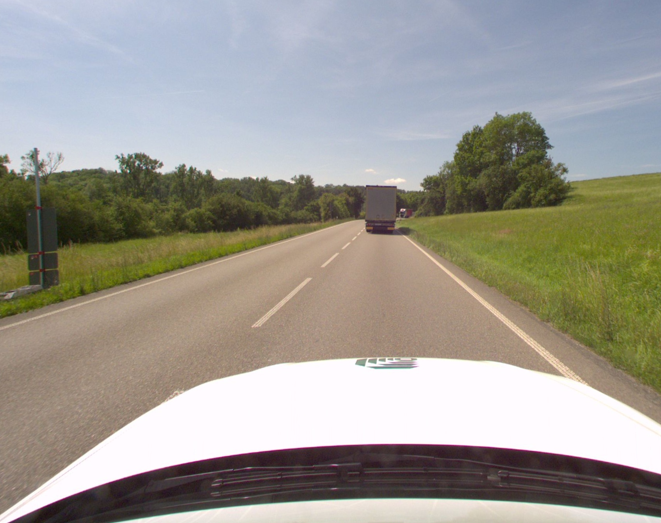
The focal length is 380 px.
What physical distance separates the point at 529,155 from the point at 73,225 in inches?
2332

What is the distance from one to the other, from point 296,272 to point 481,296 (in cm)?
502

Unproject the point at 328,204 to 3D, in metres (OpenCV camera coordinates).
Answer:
(-0.03, -10.01, 67.12)

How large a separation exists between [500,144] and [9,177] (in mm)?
65779

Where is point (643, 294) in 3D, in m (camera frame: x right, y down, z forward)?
(5.48, 0.61, 6.07)

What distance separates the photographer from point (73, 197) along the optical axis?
39.7m

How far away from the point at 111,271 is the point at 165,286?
110 inches

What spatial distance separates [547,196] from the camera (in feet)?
164

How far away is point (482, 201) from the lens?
70.2 m

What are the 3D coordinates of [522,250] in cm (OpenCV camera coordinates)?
(707, -38, 1313)

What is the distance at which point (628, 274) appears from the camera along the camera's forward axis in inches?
283

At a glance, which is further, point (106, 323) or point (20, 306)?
point (20, 306)

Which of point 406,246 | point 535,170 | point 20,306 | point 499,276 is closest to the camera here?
point 20,306

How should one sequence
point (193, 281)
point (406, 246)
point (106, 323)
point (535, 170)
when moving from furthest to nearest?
point (535, 170)
point (406, 246)
point (193, 281)
point (106, 323)

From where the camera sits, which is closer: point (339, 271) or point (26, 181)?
point (339, 271)

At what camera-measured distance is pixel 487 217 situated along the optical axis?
33.5m

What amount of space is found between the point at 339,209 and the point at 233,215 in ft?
67.8

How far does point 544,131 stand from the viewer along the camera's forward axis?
6819cm

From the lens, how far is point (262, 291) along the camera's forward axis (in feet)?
25.9

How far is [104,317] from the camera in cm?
637

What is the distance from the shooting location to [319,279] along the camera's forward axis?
9.14 m

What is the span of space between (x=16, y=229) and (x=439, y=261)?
125ft

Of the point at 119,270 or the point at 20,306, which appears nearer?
the point at 20,306
